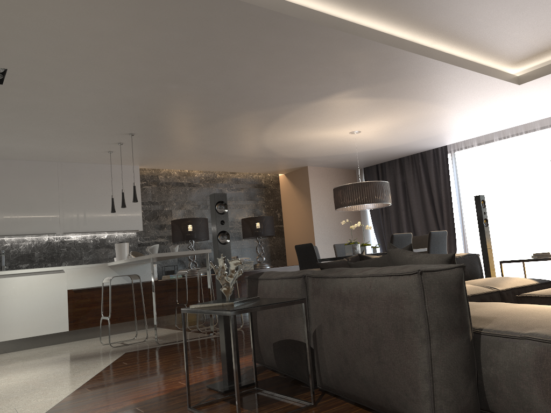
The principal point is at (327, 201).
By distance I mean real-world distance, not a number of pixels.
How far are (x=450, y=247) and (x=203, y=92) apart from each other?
5.53 metres

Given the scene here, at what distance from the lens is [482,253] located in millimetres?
5061

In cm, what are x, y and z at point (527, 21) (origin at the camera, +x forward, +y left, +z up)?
(425, -179, 162)

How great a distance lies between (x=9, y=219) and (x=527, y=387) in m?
6.71

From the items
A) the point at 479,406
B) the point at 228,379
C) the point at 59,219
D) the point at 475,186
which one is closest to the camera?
the point at 479,406

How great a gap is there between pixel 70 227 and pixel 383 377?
607 centimetres

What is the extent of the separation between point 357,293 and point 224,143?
479 cm

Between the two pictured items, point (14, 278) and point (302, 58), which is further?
point (14, 278)

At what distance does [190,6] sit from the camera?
123 inches

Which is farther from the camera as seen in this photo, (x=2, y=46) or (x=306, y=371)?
(x=2, y=46)

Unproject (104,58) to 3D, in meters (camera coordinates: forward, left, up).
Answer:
(3.74, 1.76, 1.13)

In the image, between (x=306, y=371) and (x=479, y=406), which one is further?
(x=306, y=371)

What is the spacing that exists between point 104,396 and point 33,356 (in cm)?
280

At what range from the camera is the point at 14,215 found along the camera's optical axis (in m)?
6.33

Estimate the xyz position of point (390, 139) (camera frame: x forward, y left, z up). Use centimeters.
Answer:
(743, -100, 98)

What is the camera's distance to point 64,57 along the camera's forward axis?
3668 mm

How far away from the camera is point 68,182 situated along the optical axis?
22.3ft

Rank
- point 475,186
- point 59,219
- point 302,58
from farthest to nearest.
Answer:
point 475,186 > point 59,219 > point 302,58

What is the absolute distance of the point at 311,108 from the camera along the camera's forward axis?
18.0 feet

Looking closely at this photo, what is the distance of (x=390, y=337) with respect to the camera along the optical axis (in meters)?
2.06

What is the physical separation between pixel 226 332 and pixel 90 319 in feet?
13.9

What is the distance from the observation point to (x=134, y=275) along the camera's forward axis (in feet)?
18.4

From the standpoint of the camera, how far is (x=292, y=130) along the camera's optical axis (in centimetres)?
635
